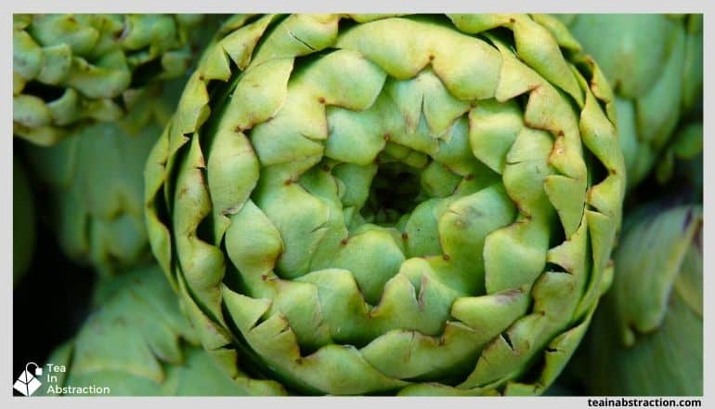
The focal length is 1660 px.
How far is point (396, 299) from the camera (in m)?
0.344
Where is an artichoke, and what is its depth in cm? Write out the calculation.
Location: (390, 201)
Endpoints: (149, 208), (624, 190)
Size in pixels = sqrt((624 - 149)^2 + (208 - 190)^2) = 475 px
Real size: about 10.0 cm
Depth = focal length * real size / size in pixels = 1660 * 10.0 / 475 = 34.9 cm
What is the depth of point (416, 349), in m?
0.347
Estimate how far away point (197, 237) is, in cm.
35.4
